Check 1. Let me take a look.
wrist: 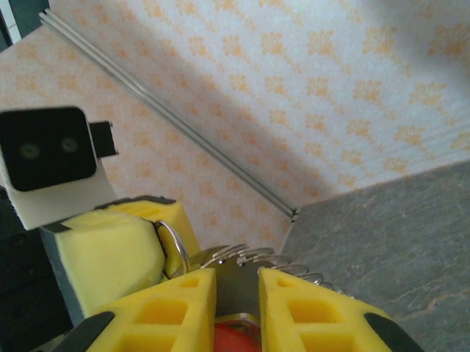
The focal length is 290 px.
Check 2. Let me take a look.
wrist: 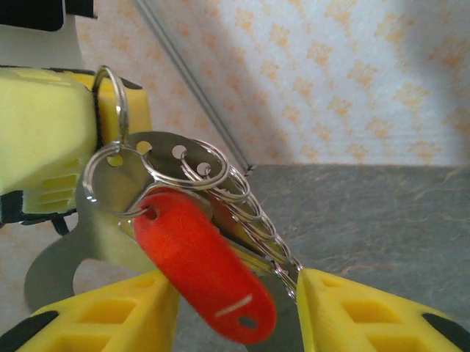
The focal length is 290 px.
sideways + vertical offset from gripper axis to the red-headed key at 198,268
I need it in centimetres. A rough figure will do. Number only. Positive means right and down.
[-1, -2]
